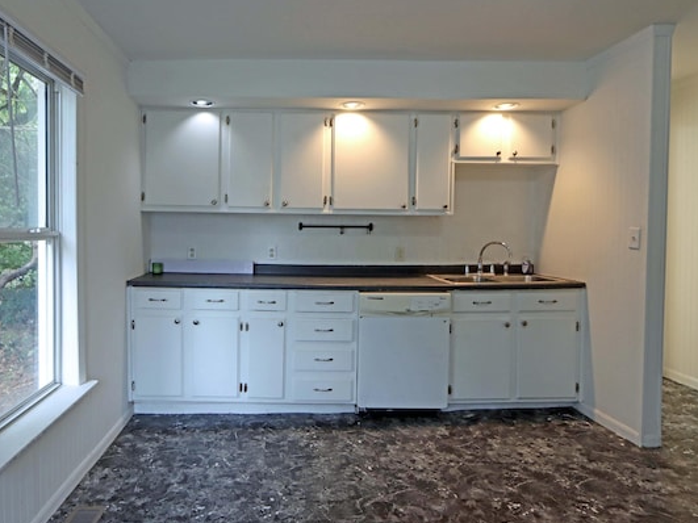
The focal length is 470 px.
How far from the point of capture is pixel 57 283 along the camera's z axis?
7.52ft

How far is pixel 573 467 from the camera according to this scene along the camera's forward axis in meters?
2.56

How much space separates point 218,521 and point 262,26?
8.18 ft

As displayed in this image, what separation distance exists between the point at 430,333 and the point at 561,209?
54.9 inches

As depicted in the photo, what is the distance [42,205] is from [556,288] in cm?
310

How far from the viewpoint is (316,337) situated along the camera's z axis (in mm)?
3201

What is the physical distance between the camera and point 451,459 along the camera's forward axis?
2.65 metres

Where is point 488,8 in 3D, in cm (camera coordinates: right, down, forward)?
(71, -129, 236)

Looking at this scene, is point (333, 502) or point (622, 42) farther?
point (622, 42)

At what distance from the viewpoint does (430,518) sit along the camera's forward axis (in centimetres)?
210

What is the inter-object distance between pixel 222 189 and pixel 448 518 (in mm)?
2526

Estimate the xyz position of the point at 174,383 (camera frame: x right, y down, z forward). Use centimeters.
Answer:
(-117, 81, 320)

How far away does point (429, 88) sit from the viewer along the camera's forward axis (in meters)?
3.16

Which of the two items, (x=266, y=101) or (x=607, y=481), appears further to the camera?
(x=266, y=101)

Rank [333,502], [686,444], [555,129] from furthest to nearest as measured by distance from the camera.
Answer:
[555,129] > [686,444] > [333,502]

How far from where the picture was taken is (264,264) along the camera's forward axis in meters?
3.79

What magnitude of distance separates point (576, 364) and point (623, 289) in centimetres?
70

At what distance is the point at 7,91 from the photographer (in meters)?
1.83

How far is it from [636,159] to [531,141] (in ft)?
2.81

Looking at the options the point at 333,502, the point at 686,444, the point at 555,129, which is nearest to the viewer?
the point at 333,502

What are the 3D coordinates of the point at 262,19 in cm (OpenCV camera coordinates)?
(-47, -131, 251)

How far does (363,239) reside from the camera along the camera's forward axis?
151 inches

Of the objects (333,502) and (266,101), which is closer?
(333,502)
